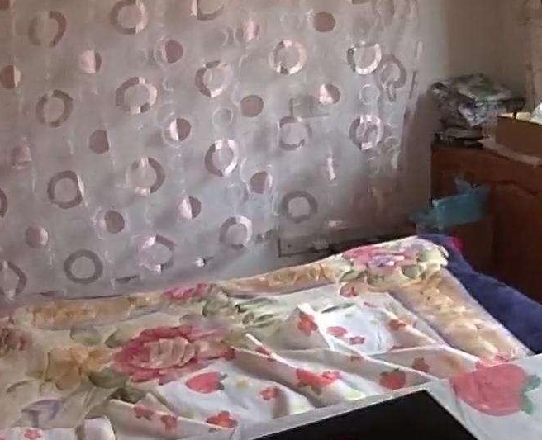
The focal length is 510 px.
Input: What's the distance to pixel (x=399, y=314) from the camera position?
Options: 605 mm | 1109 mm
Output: 1109 mm
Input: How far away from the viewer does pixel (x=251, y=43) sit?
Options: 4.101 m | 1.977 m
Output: 1.977 m
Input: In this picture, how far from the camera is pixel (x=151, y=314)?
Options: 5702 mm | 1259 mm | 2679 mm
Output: 1259 mm
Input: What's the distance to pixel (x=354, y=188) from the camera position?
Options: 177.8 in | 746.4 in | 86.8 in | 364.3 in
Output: 86.8 in
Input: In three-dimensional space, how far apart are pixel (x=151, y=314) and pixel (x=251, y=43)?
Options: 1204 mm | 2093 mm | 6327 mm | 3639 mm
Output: 1204 mm
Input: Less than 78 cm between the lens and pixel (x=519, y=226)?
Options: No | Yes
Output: No
